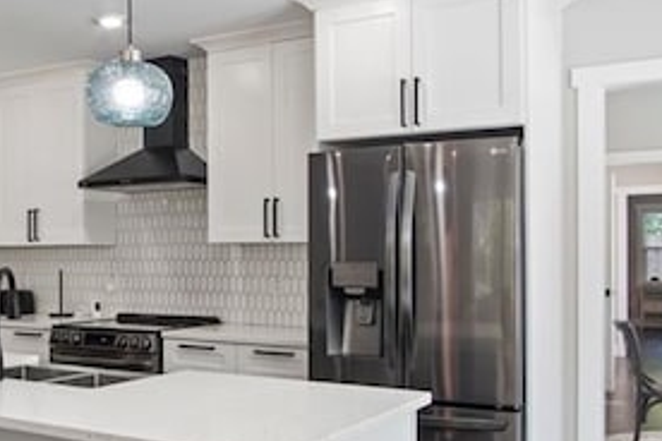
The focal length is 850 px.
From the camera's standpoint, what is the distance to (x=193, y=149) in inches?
206

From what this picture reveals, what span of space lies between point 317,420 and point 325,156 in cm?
199

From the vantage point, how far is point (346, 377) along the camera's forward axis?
3805 millimetres

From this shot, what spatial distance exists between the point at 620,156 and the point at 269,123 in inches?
160

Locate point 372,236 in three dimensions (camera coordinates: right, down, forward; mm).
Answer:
(171, 72, 3804)

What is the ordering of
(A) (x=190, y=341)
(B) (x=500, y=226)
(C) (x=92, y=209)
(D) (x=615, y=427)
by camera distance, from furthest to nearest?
1. (D) (x=615, y=427)
2. (C) (x=92, y=209)
3. (A) (x=190, y=341)
4. (B) (x=500, y=226)

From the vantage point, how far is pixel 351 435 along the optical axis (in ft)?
6.72

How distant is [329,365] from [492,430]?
0.74m

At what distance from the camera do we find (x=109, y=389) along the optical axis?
2.50 m

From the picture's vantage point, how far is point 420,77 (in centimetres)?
386

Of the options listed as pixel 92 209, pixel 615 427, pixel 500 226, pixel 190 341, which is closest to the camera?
pixel 500 226

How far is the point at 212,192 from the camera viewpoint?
4.75 meters

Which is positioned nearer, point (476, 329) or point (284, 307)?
point (476, 329)

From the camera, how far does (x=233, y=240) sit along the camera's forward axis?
4.68 metres

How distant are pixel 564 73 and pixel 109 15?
224 centimetres

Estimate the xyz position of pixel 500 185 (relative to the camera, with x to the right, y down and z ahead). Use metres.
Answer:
(0.67, -0.14, 3.60)

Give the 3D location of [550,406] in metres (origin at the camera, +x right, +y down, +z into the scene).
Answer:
(0.96, 0.84, 3.96)

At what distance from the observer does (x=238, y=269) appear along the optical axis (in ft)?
16.8

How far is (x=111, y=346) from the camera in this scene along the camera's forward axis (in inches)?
181

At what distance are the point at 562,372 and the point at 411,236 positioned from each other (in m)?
1.08

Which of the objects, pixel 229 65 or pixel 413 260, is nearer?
pixel 413 260

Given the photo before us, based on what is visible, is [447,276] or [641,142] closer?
[447,276]

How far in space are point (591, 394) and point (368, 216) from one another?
4.54 ft
